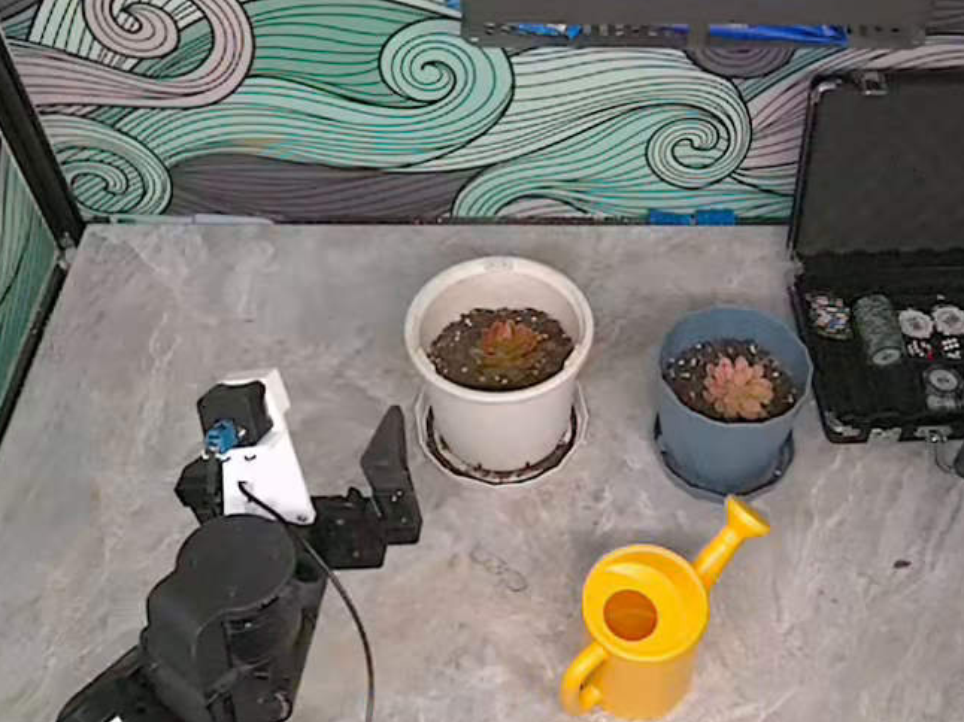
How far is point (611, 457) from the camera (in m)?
1.038
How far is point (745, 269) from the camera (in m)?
1.194
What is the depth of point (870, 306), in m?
1.104
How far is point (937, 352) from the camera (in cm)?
109.8
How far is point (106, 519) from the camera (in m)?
0.994
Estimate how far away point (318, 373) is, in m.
1.102
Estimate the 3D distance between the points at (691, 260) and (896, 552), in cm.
39.9
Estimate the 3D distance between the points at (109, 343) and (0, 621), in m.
0.308
